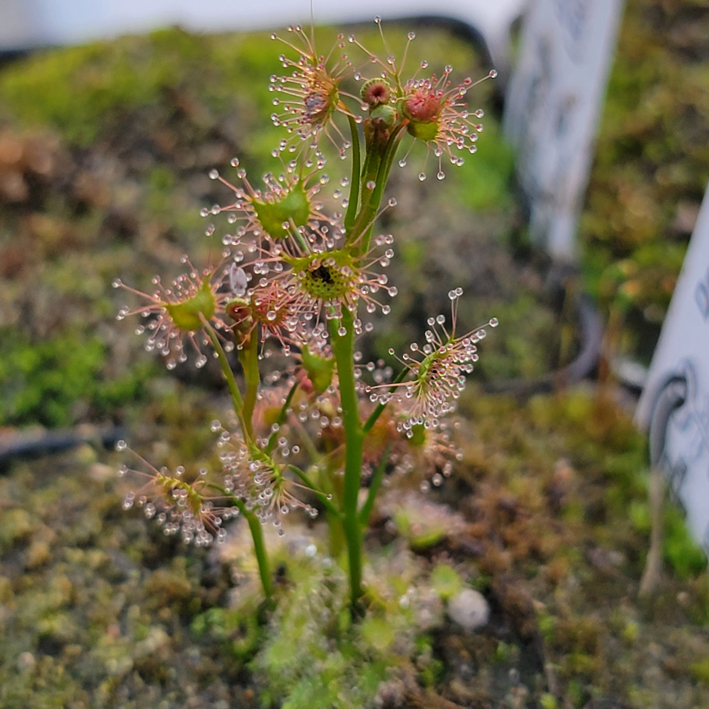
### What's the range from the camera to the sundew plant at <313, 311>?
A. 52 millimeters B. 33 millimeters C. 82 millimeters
C.

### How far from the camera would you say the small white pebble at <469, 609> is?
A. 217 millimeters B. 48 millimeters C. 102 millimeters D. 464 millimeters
C.

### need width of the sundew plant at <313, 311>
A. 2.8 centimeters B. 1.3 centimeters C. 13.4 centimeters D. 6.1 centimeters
A.

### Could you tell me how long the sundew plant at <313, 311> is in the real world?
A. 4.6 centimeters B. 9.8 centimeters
A.

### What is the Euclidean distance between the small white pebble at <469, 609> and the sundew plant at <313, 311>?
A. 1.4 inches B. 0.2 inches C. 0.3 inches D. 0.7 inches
A.

